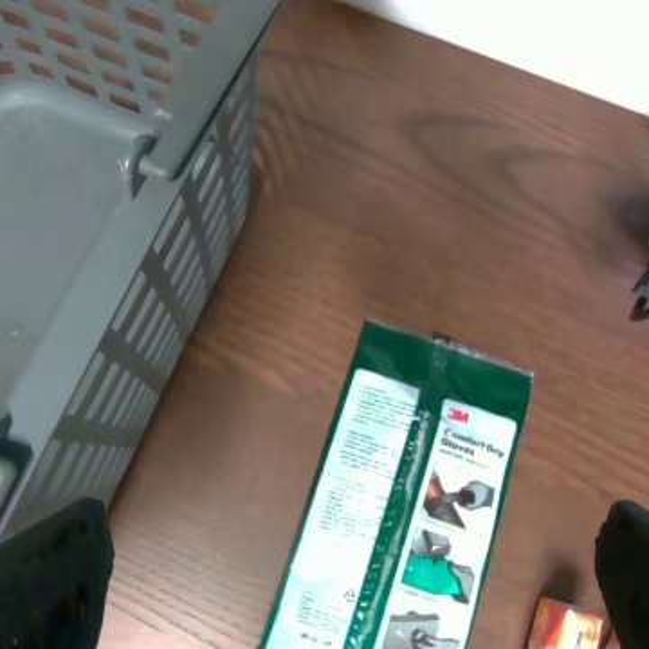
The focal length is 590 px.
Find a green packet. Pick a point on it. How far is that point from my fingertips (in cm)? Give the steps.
Where the fingertips would meet: at (344, 532), depth ~ 9.5 cm
Green packet: at (384, 577), depth ~ 40.2 cm
Ahead = object depth - fingertip depth = 40.2 - 9.5 = 30.7 cm
Right of the fingertips ~ 2.5 cm
Down from the fingertips ~ 14.0 cm
Distance = sqrt(ahead**2 + right**2 + down**2) = sqrt(30.7**2 + 2.5**2 + 14.0**2) = 33.8 cm
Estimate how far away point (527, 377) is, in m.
0.460
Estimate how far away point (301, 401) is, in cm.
44.0
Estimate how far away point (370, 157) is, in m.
0.498
